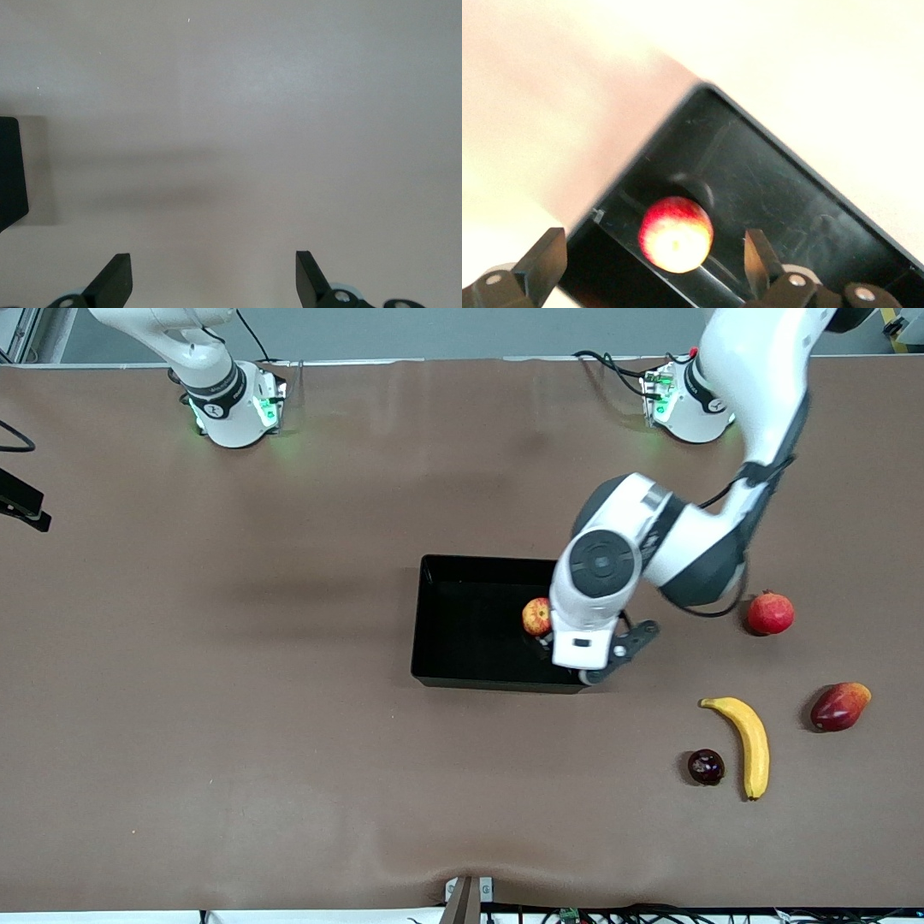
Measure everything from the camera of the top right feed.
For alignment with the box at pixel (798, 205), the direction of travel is right.
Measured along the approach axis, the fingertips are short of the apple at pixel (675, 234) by 125 mm.
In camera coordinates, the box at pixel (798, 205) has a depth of 334 mm.
